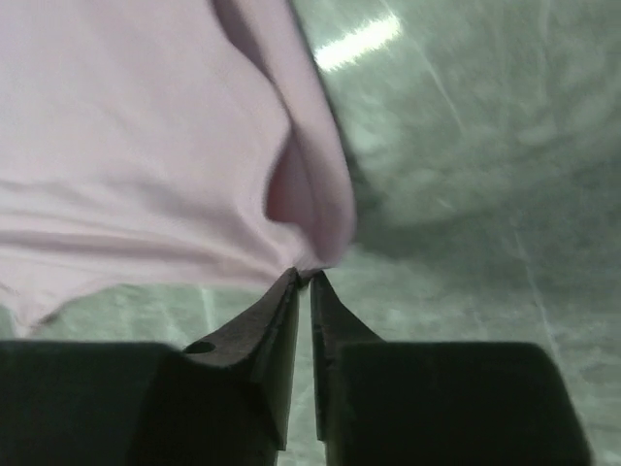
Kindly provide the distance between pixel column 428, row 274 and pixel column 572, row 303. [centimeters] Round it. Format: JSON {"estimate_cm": 5}
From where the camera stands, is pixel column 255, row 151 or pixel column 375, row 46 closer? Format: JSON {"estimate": "pixel column 375, row 46"}
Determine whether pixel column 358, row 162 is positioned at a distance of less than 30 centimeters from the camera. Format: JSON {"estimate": true}
